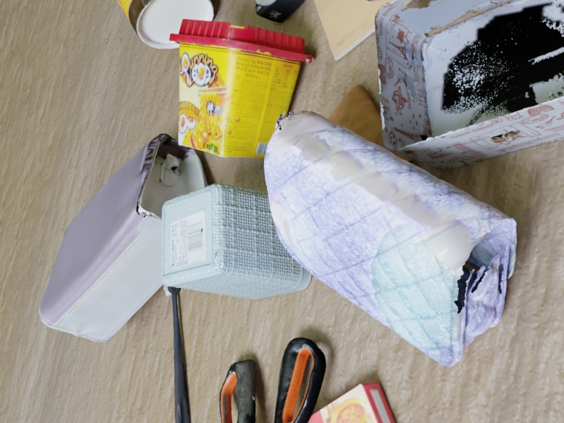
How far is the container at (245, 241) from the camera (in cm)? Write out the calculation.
Opposite edges: (162, 272), (309, 272)
Real span ≈ 13.4 cm
Apparent span = 309 - 162 = 147 px
Focal length ≈ 670 px
Depth = focal length * real span / apparent span = 670 * 13.4 / 147 = 61.1 cm
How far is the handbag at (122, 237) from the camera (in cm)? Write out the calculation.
Opposite edges: (168, 135), (79, 336)
Real span ≈ 23.8 cm
Apparent span = sqrt((168 - 79)^2 + (336 - 135)^2) = 220 px
Depth = focal length * real span / apparent span = 670 * 23.8 / 220 = 72.5 cm
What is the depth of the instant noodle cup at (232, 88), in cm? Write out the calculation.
Opposite edges: (179, 59), (312, 59)
Real span ≈ 13.2 cm
Apparent span = 312 - 179 = 133 px
Depth = focal length * real span / apparent span = 670 * 13.2 / 133 = 66.5 cm
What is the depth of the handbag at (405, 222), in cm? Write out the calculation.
Opposite edges: (263, 167), (504, 301)
Real span ≈ 20.4 cm
Apparent span = sqrt((504 - 263)^2 + (301 - 167)^2) = 276 px
Depth = focal length * real span / apparent span = 670 * 20.4 / 276 = 49.5 cm
